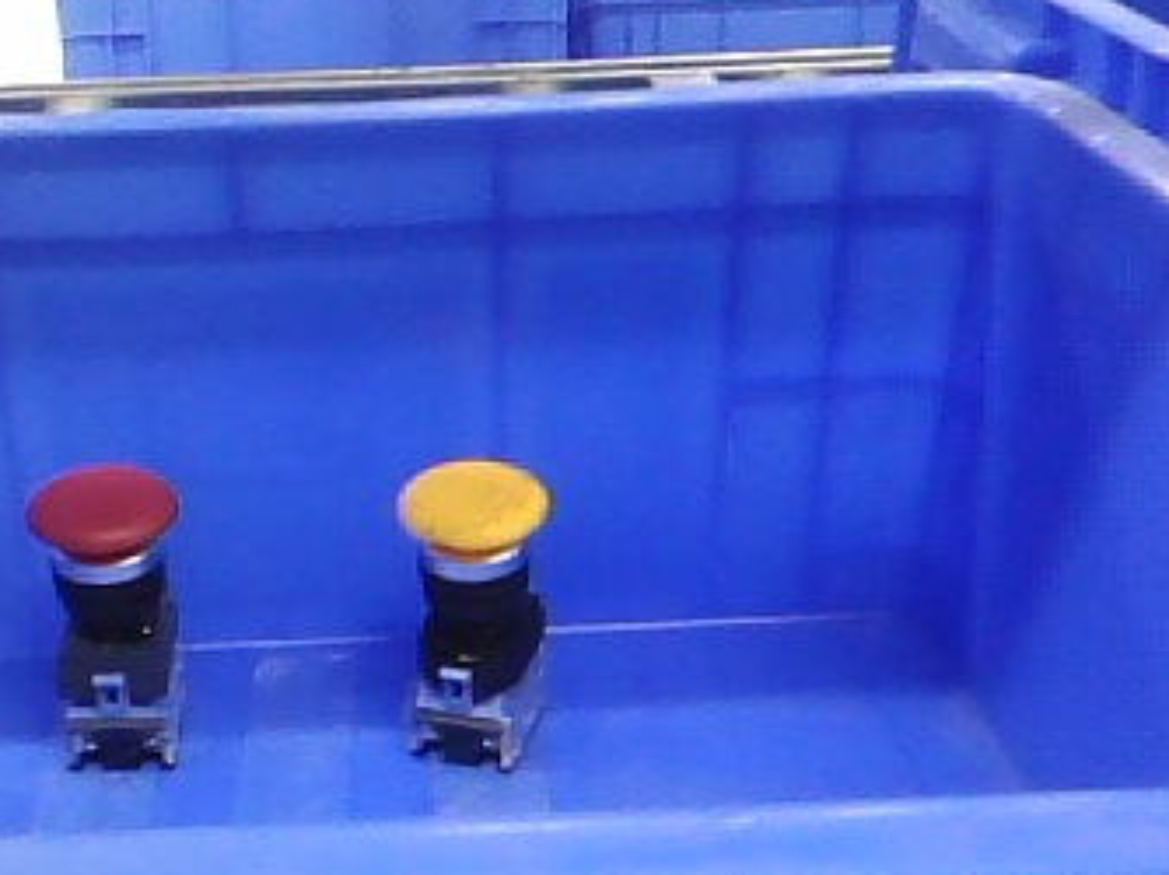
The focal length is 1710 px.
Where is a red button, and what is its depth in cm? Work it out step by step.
Position in the image: (106, 512)
Endpoints: (29, 526), (181, 501)
Span in the image = sqrt((181 - 29)^2 + (526 - 501)^2) = 154 px
Physical span ≈ 3.8 cm
Depth = focal length * physical span / span in the image = 1710 * 3.8 / 154 = 42.2 cm
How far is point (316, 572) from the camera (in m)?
0.490
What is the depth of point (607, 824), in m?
0.168
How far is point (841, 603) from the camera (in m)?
0.498
